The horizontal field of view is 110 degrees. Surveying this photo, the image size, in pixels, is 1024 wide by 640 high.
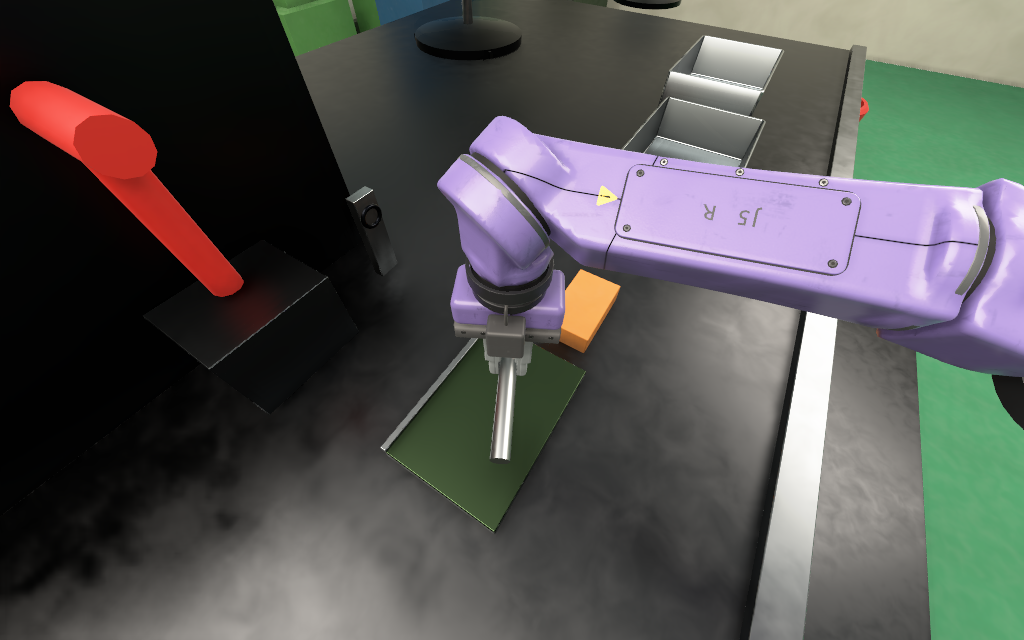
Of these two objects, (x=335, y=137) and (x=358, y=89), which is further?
(x=358, y=89)

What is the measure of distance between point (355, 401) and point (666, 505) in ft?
1.526

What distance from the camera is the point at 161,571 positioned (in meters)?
0.427

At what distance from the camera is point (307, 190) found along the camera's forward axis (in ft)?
2.030

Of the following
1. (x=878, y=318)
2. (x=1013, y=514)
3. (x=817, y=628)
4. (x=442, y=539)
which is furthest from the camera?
(x=1013, y=514)

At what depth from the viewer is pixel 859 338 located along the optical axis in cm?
162.8

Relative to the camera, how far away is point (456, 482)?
0.468 meters

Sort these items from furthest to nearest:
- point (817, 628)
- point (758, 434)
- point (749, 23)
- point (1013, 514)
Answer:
1. point (749, 23)
2. point (1013, 514)
3. point (817, 628)
4. point (758, 434)

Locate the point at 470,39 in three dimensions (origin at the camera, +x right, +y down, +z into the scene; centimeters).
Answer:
(-16.1, -108.6, 140.5)

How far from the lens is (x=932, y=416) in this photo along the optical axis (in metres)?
1.417

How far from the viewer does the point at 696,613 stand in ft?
1.343

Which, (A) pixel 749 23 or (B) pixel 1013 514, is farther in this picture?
(A) pixel 749 23

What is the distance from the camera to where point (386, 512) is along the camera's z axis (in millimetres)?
466

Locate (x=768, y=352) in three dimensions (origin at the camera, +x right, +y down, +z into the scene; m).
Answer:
(0.437, 0.055, 0.618)

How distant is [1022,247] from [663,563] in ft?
1.419

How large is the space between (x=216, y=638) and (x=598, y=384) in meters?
0.550

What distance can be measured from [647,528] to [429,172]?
0.887 m

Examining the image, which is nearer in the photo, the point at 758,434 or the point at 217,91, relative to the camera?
the point at 217,91

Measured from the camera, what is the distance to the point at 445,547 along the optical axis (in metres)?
0.444

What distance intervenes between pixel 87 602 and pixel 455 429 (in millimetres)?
444

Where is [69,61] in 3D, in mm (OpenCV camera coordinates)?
(-431, -252, 353)

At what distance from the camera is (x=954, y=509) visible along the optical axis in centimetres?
122.1

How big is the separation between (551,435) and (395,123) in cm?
102.6
